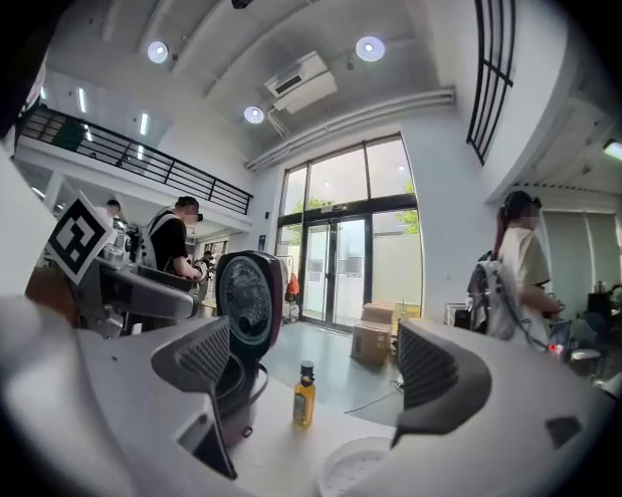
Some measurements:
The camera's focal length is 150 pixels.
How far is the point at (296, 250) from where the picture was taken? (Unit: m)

about 3.838 meters

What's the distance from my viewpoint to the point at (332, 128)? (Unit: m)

about 3.162 meters

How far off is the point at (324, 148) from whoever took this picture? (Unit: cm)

about 365.9 centimeters

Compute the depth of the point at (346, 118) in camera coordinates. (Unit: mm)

about 2911 millimeters

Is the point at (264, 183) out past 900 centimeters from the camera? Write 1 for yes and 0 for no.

0

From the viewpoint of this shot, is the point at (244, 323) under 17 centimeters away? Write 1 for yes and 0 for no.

0

